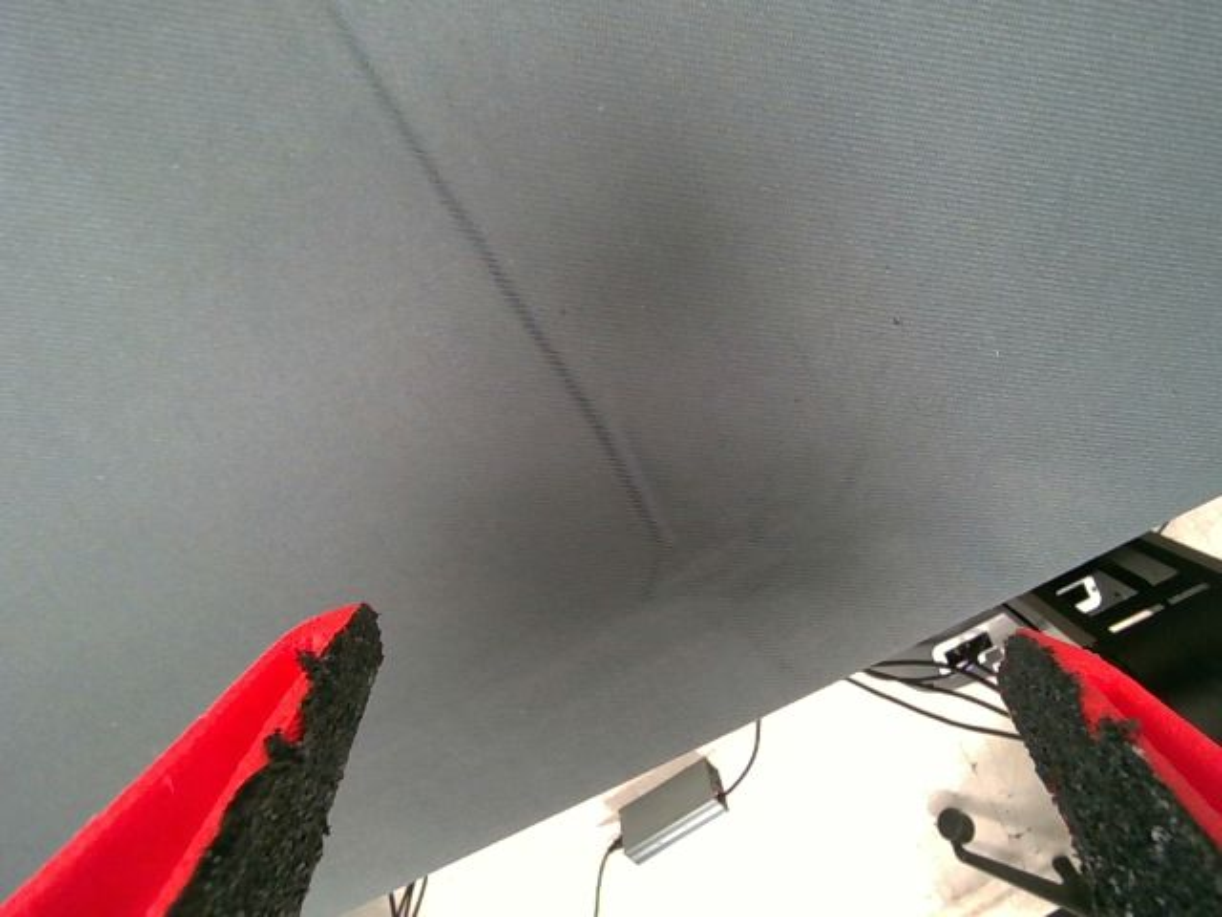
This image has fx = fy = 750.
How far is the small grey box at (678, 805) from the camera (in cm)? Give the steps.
Real span: about 21.4 cm
Edges: (622, 841), (718, 781)
Span in pixels = sqrt((718 - 622)^2 + (841 - 781)^2) = 113 px
Depth = focal length * real span / span in pixels = 750 * 21.4 / 113 = 142.0 cm
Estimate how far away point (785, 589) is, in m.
0.19
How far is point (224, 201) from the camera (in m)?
0.14
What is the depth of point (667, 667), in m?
0.20
